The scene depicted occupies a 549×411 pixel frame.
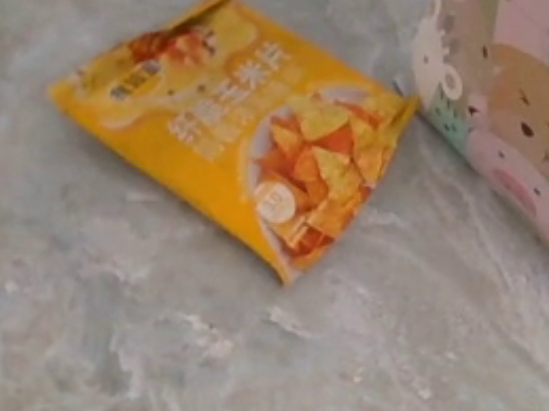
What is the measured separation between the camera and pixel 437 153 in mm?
444

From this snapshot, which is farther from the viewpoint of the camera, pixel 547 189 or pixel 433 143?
pixel 433 143

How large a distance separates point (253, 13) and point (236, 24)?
0.055ft

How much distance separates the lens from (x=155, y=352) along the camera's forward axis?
35.3 centimetres

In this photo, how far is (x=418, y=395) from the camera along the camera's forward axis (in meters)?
0.364

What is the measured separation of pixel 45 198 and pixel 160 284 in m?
0.070

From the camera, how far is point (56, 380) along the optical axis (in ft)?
1.110

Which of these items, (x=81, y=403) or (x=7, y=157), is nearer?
(x=81, y=403)

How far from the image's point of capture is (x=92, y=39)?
0.447m

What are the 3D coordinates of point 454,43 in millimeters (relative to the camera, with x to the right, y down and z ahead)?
(84, -77, 394)

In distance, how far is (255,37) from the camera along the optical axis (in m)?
0.445

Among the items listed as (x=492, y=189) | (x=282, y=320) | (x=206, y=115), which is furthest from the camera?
(x=492, y=189)

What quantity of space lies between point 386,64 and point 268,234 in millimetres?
153

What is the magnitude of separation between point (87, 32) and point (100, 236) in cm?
13.2

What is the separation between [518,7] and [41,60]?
24.1 centimetres

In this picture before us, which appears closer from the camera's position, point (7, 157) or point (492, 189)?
point (7, 157)

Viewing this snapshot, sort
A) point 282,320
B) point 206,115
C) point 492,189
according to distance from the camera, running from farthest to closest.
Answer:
point 492,189, point 206,115, point 282,320

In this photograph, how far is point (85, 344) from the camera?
34.9 cm

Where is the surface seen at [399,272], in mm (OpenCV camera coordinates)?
(58, 31, 398)

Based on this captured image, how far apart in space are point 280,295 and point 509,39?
14.8 centimetres

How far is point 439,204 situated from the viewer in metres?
0.425

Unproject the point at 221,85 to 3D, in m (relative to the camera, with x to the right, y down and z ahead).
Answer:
(-0.027, -0.061, 0.421)

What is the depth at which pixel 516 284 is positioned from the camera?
1.331 ft
